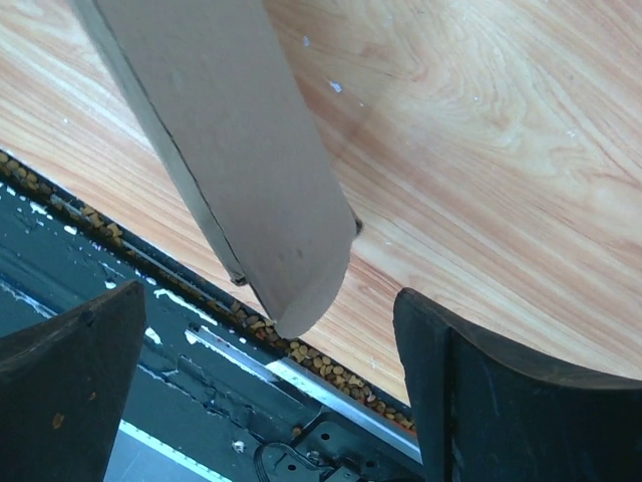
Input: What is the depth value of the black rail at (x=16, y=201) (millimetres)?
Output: 247
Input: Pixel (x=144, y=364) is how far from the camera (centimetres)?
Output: 28.9
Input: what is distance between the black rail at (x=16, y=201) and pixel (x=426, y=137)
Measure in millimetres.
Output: 244
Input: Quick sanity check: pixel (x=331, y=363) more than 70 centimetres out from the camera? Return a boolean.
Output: False
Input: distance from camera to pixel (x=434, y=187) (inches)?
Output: 9.4
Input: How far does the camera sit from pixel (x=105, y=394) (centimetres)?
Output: 11.1
